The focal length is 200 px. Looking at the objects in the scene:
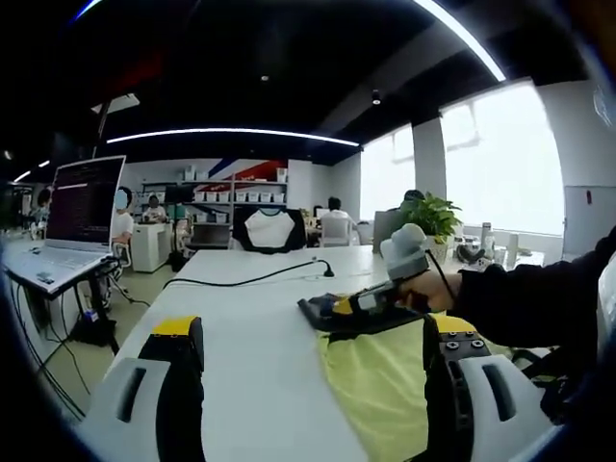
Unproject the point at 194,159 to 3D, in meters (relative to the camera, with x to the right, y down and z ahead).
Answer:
(-3.334, -1.914, 4.655)

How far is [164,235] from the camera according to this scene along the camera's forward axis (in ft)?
9.994

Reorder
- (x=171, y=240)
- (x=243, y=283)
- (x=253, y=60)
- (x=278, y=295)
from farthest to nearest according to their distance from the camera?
(x=171, y=240)
(x=253, y=60)
(x=243, y=283)
(x=278, y=295)

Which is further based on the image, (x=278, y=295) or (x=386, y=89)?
(x=386, y=89)

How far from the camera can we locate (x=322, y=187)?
18.885 ft

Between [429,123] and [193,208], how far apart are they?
556.1cm

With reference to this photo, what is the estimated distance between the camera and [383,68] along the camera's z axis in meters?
1.813

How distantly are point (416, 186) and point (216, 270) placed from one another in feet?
10.460

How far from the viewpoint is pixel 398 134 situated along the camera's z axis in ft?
11.062

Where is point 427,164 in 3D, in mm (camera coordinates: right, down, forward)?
(1760, -1006, 2701)

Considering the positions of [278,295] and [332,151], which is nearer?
[278,295]

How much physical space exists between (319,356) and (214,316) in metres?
0.238

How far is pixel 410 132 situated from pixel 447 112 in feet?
2.977

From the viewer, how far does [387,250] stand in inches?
11.85

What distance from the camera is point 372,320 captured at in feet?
1.201

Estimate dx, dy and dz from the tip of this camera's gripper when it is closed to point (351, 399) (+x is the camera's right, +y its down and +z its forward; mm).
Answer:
(46, 151, 47)

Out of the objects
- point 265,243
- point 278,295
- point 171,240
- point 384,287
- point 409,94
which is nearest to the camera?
point 384,287

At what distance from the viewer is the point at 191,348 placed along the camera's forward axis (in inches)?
2.54

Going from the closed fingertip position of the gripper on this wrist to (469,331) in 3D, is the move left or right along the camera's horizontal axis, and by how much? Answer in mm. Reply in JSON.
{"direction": "right", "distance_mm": 80}

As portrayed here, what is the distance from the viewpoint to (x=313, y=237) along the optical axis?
134.76 inches

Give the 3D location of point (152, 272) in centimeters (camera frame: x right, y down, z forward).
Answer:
(-267.3, 73.0, 246.7)

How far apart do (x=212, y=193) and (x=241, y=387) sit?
5378mm

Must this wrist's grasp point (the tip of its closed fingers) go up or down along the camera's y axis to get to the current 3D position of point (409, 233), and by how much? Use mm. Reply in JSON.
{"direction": "up", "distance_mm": 43}

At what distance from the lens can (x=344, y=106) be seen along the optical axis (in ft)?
9.562

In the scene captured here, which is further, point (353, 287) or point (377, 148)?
point (377, 148)

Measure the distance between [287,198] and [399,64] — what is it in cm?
427.7

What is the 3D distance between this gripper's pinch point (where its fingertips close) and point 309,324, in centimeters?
27.9
